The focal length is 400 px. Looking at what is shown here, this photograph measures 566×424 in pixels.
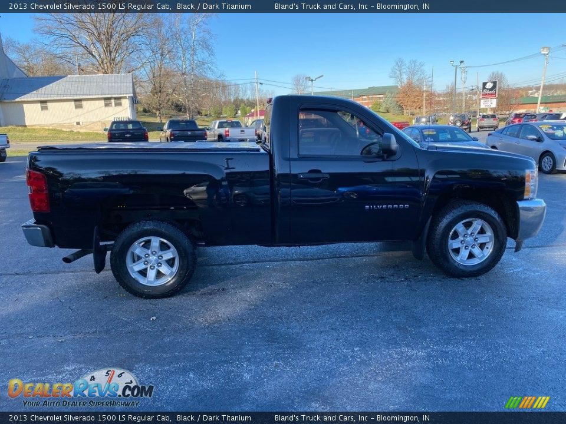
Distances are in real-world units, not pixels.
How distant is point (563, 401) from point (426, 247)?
2183 millimetres

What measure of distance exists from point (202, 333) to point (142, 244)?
1.19m

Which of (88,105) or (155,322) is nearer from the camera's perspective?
(155,322)

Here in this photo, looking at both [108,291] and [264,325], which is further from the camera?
[108,291]

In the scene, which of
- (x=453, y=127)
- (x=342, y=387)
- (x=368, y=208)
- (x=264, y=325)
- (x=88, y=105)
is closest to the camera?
(x=342, y=387)

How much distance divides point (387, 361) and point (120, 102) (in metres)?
44.5

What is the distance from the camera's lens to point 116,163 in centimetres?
389

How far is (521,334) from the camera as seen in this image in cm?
335

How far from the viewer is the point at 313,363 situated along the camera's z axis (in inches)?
119

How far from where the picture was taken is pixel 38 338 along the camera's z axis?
3445mm

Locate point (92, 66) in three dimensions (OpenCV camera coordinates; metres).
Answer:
(-25.00, -19.05, 52.94)

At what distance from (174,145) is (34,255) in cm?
286

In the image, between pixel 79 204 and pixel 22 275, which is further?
pixel 22 275

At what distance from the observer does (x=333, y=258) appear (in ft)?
17.4

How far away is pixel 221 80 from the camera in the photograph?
53875mm

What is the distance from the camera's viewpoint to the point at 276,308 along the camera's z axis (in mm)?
3922

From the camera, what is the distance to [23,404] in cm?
265

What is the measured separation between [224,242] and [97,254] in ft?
4.19

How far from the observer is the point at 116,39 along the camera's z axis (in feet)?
166

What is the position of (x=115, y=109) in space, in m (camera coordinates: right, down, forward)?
(-17.37, -10.63, 41.97)

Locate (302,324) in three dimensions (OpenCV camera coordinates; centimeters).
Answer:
(17, 101, 360)

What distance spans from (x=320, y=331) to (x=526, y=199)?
285 cm

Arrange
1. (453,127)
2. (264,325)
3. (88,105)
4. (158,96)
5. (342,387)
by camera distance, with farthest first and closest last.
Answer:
(158,96)
(88,105)
(453,127)
(264,325)
(342,387)
